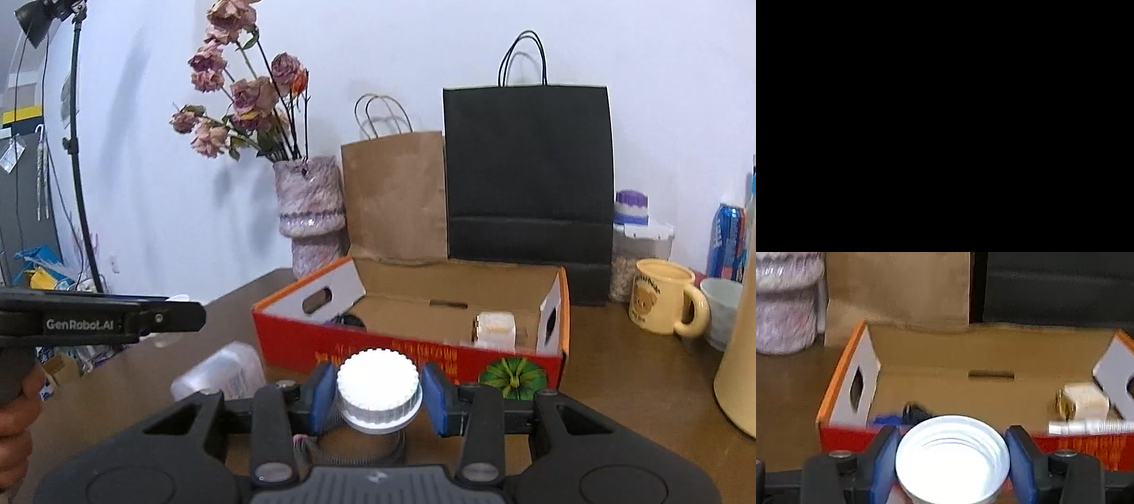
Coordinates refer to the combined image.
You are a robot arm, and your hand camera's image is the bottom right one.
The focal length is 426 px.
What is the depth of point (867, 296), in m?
0.59
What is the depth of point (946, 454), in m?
0.13
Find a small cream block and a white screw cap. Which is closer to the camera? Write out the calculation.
Small cream block: pixel (1084, 402), depth ~ 42.6 cm
White screw cap: pixel (951, 467), depth ~ 13.1 cm
Compare the depths: 13.1 < 42.6
Closer: white screw cap
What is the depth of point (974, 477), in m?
0.13
